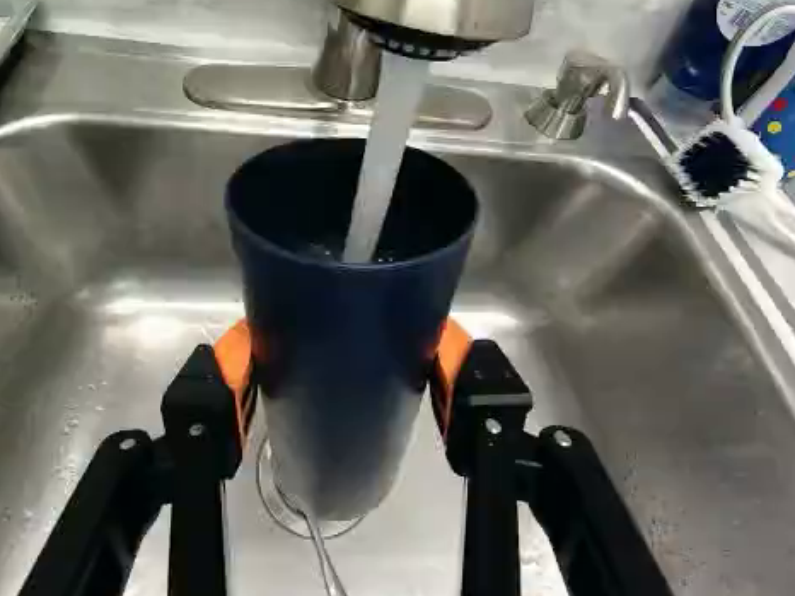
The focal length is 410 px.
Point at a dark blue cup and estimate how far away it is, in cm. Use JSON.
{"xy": [345, 335], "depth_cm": 11.5}
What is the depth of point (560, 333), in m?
0.427
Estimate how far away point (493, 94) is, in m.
0.379
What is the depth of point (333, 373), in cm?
12.6
